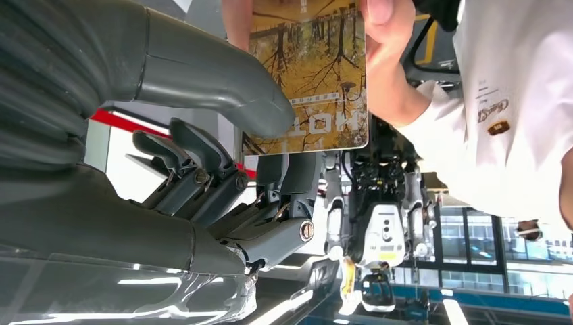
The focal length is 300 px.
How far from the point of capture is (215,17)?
1.500 meters

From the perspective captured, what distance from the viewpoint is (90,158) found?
3635mm

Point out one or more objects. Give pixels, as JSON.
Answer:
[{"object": "room key card", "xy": [308, 74]}]

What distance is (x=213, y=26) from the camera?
1540mm

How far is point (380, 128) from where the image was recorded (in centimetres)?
211.0

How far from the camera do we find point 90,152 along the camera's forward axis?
3.627 m
